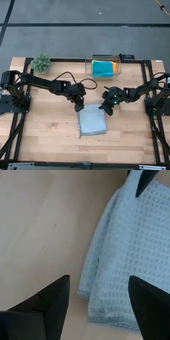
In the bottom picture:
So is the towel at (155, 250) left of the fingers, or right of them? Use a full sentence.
Aligning the TCP with the towel at (155, 250) requires a shift to the right.
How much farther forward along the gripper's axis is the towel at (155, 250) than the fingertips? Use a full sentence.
Looking down the gripper's axis, the fingertips are behind the towel at (155, 250) by 75 mm.
